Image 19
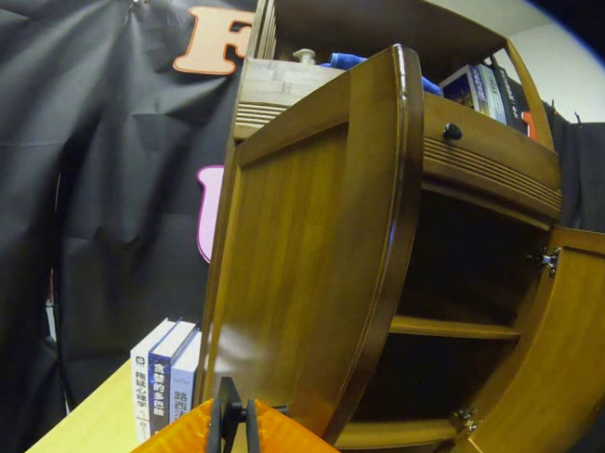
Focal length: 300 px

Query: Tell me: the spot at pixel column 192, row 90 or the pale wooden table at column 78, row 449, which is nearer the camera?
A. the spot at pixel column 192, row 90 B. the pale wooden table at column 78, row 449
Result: B
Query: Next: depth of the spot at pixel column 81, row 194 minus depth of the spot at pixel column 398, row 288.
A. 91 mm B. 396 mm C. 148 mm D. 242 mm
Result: B
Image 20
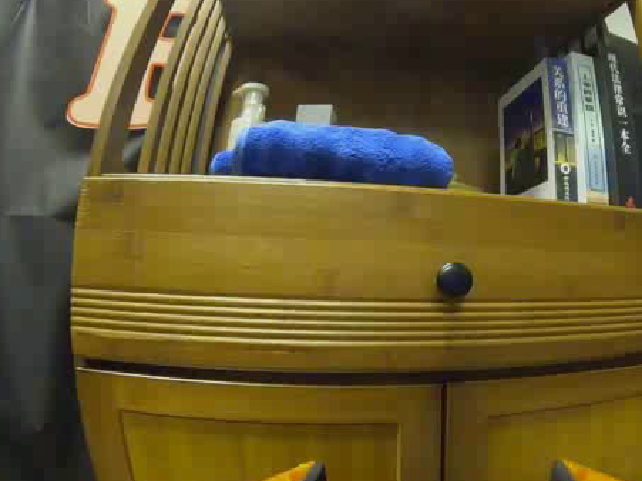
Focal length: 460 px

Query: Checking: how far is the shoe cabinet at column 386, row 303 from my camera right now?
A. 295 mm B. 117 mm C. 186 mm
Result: A
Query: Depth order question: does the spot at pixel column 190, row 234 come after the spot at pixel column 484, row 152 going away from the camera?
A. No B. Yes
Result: A
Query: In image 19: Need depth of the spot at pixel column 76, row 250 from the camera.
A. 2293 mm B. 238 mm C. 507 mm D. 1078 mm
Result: C
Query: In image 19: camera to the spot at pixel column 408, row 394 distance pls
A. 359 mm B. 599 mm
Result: B
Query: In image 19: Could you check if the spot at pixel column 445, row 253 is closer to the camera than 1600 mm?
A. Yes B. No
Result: A
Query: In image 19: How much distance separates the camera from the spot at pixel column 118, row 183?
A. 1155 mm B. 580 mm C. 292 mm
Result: B
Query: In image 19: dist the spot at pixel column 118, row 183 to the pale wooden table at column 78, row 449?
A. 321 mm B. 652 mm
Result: B
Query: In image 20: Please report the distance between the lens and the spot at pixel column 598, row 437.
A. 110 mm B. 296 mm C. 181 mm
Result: B
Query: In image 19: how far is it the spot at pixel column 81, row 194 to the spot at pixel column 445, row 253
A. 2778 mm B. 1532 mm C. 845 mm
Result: C
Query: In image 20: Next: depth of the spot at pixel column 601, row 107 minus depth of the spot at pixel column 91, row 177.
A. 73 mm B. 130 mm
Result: B
